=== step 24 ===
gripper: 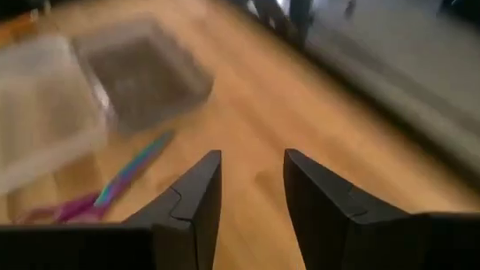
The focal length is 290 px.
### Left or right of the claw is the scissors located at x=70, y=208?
Left.

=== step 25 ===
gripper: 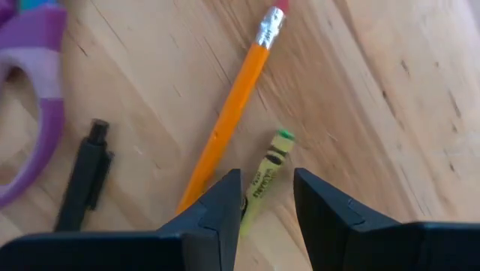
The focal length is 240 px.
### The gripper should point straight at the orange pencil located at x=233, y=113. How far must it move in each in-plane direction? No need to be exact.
1 inch left, 1 inch up.

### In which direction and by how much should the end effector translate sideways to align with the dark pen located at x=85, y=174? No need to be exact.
3 inches left.

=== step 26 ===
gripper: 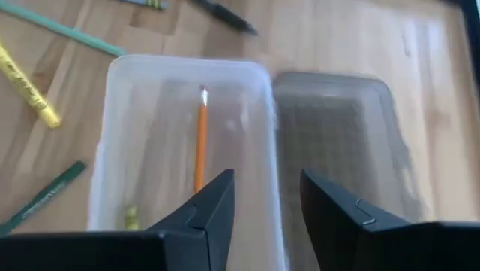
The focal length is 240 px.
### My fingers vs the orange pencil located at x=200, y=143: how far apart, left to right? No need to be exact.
2 inches left.

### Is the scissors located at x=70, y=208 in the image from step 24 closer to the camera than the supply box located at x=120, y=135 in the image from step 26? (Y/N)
N.

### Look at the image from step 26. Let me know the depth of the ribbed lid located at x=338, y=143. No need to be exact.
10 inches.

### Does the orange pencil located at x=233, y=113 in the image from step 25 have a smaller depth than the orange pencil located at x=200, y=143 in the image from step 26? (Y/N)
Y.

